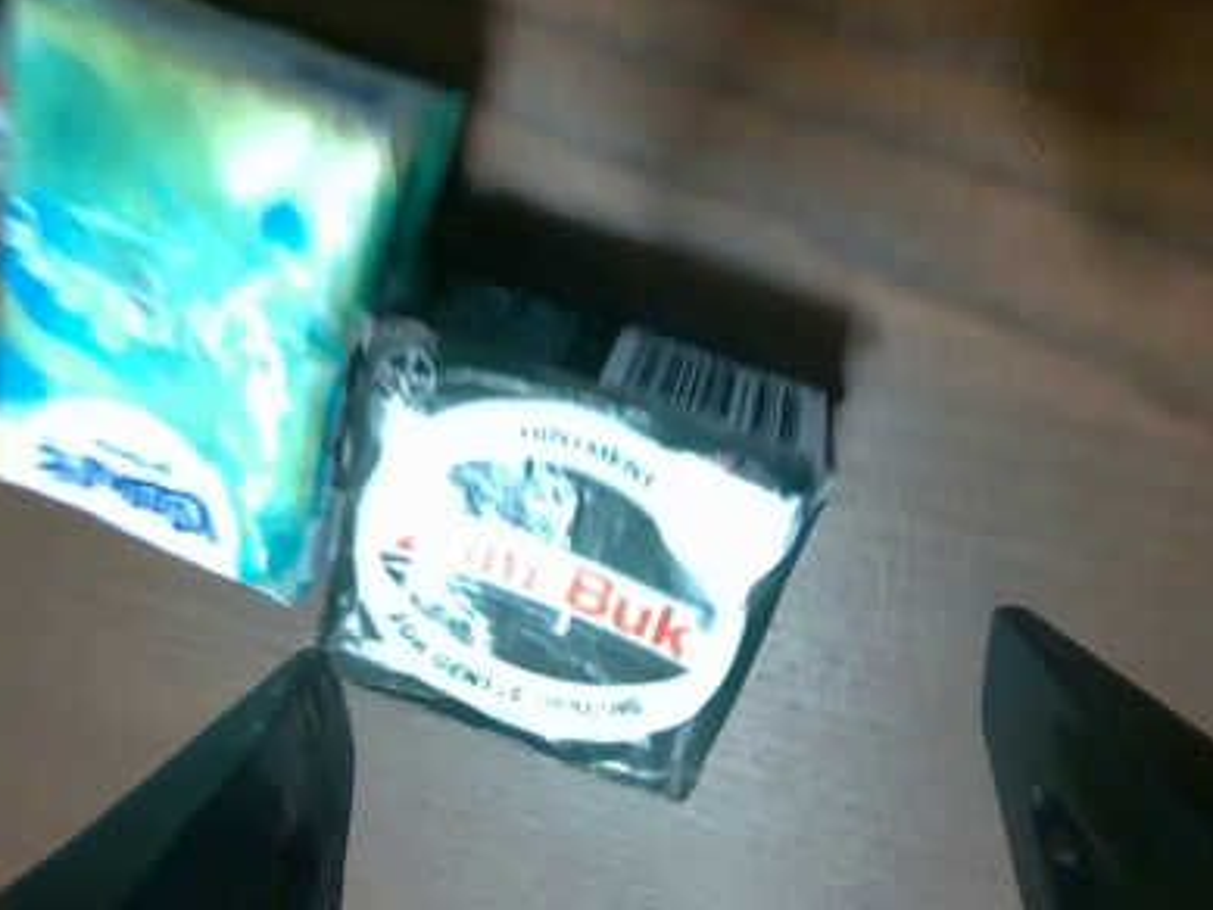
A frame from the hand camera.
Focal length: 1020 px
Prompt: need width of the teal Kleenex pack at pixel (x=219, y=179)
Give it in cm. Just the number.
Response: 4.7

